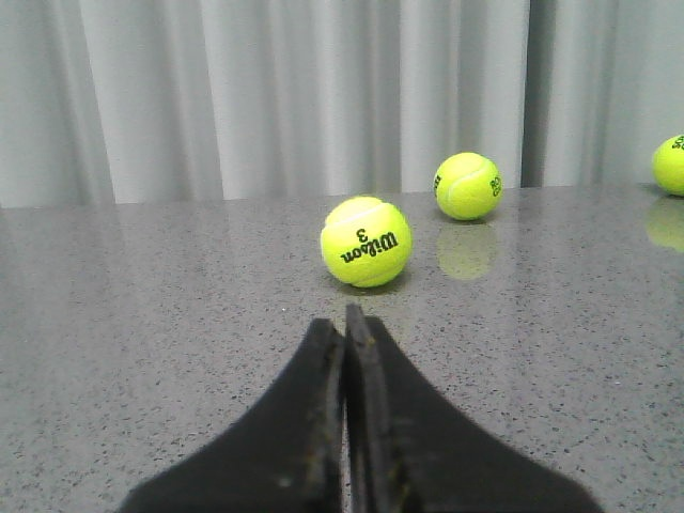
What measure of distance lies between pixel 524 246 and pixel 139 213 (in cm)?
45.4

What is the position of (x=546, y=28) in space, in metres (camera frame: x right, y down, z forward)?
(0.236, -0.237, 0.612)

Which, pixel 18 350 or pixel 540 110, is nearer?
pixel 18 350

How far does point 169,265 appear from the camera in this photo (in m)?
0.47

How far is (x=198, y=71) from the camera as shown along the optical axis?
647 millimetres

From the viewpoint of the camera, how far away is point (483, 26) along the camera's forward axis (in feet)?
2.02

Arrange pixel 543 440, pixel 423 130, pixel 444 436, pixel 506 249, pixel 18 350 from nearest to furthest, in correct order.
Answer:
1. pixel 444 436
2. pixel 543 440
3. pixel 18 350
4. pixel 506 249
5. pixel 423 130

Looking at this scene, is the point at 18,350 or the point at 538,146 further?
the point at 538,146

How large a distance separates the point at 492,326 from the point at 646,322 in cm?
9.3

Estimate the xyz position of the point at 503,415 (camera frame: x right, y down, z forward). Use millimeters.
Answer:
(77, 87, 251)

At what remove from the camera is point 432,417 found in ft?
0.25

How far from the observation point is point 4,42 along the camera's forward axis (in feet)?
2.06

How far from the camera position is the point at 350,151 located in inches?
25.80

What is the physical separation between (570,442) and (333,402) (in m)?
0.19

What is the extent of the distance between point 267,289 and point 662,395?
263 millimetres

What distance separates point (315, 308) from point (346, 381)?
0.842 feet

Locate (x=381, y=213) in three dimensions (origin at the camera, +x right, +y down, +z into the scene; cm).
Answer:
(2.7, -1.4, 37.6)

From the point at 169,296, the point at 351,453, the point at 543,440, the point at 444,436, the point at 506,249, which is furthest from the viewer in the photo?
the point at 506,249

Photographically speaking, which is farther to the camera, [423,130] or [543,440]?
[423,130]

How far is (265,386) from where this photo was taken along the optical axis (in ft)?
0.93

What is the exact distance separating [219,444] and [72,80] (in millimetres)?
703

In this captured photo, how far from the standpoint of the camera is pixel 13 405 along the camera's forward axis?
283mm

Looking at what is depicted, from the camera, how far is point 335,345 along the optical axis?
4.25 inches
